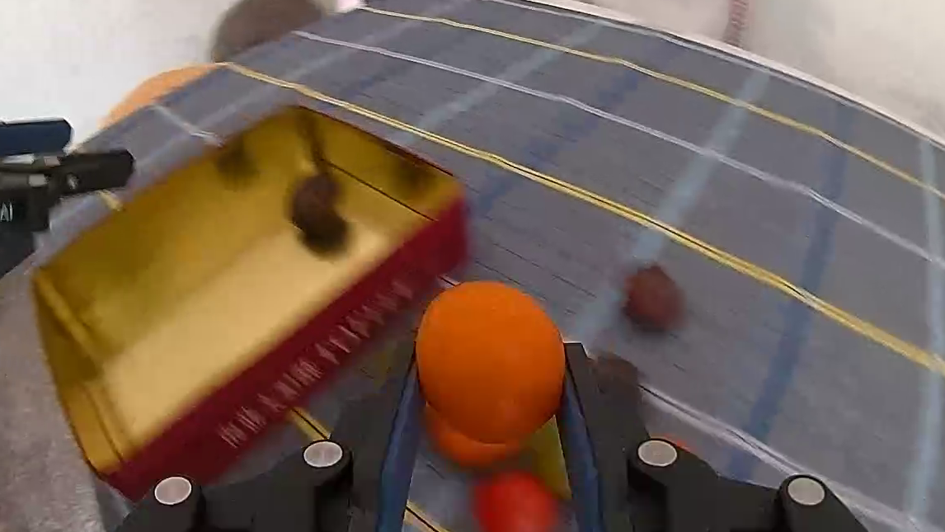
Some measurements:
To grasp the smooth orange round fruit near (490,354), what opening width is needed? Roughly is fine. 0.03 meters
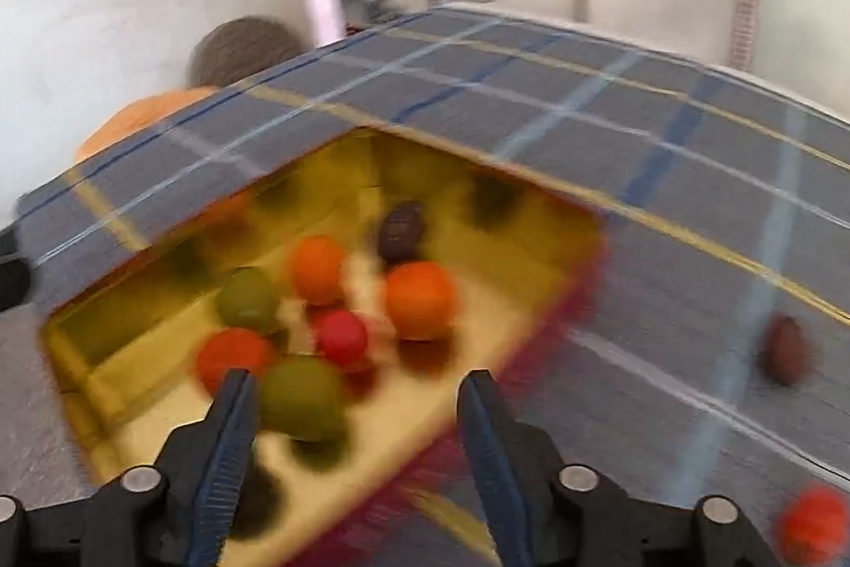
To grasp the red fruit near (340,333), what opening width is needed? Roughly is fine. 0.02 meters
